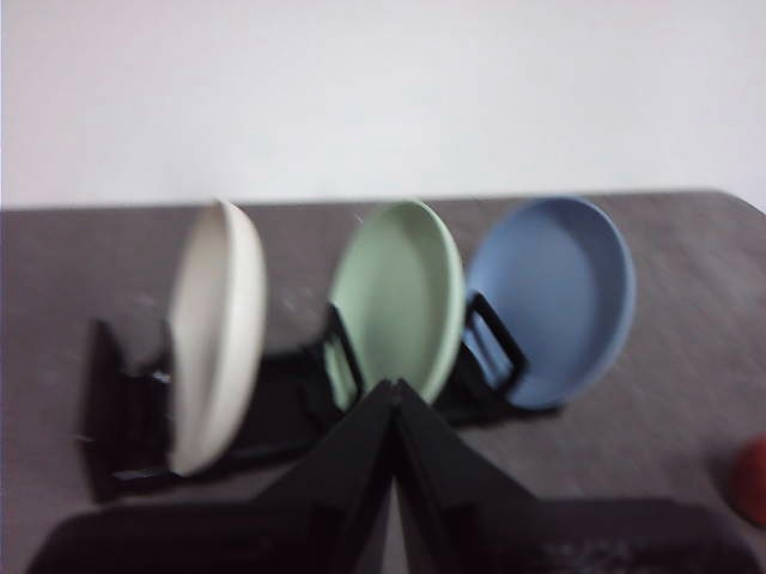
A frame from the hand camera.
Input: do i go right to grab the blue plate near (552, 268)?
A) Yes
B) No
Output: A
Input: What's the left-right separation from the fingertips to the green plate near (397, 298)?
Output: Right: 4 mm
Input: How far to go forward till I'm level with the blue plate near (552, 268)?
A) 842 mm
B) 387 mm
C) 178 mm
D) 82 mm
Output: B
Input: Determine if the end effector, advanced 700 mm along its pointing direction, would still be short of the green plate near (397, 298).
A) Yes
B) No
Output: B
